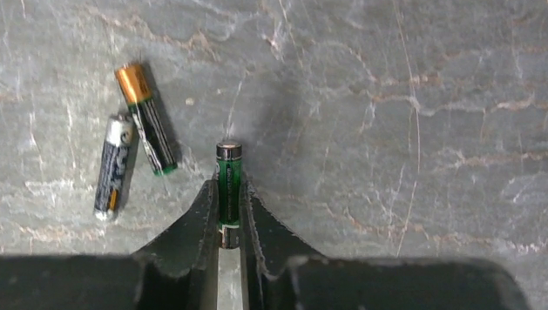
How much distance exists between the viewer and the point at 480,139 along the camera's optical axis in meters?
0.16

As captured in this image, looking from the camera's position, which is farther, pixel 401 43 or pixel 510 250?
pixel 510 250

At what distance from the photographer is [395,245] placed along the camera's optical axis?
168mm

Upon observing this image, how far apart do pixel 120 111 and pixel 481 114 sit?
140 millimetres

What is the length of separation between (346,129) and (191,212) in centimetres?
7.3

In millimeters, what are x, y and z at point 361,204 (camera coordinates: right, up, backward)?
(35, -20, -161)

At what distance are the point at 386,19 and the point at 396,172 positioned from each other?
2.35 inches

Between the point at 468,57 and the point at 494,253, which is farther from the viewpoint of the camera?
the point at 494,253

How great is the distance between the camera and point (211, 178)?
0.15 meters

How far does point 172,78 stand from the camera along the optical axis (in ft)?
0.45

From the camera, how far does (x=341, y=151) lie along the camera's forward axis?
0.502ft

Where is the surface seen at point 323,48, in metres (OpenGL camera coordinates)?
(0.018, 0.039, -0.141)

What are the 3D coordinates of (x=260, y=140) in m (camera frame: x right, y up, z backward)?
(-0.006, 0.006, -0.149)

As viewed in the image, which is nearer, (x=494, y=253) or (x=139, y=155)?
(x=139, y=155)

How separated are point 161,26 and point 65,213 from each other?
0.09 m

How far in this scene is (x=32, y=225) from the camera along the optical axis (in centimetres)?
15.0

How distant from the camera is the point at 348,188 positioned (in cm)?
15.8

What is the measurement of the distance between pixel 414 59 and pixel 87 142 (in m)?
0.13

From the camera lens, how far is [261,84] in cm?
14.2

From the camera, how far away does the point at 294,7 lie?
0.14m
